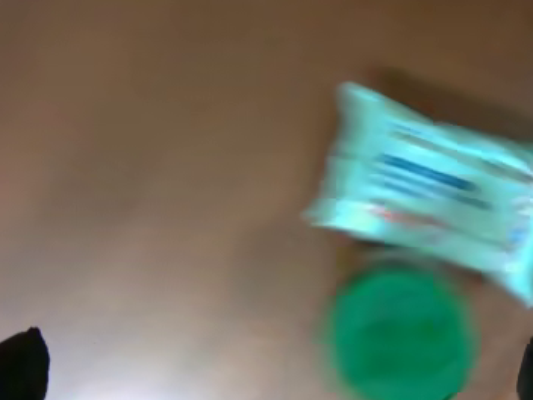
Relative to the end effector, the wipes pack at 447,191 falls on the right.
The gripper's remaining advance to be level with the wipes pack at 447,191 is 18.7 cm.
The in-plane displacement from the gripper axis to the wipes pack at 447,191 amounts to 9.5 cm to the right and 5.5 cm down.
